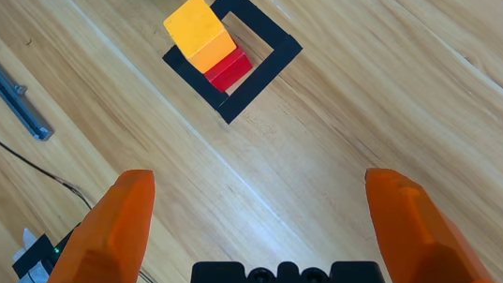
**In this image, is the yellow cube narrower than 2 cm?**
No.

**Tell me which of the rectangular block seen at (234, 67) and the yellow cube sits nearer to the lens.**
The yellow cube.

